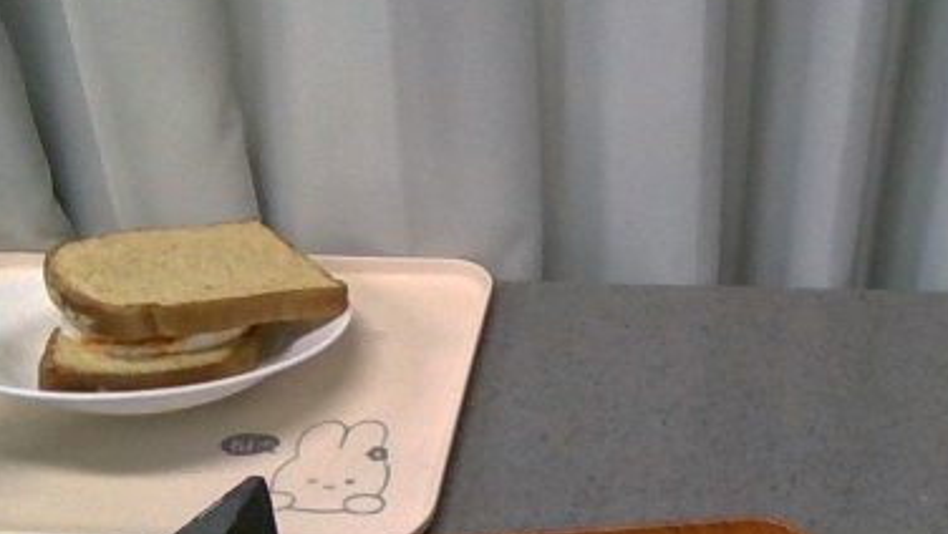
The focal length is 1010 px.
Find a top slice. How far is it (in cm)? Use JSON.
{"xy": [228, 275], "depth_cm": 55.5}
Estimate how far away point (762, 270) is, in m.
0.71
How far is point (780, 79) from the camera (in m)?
0.65
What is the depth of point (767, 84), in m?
0.65
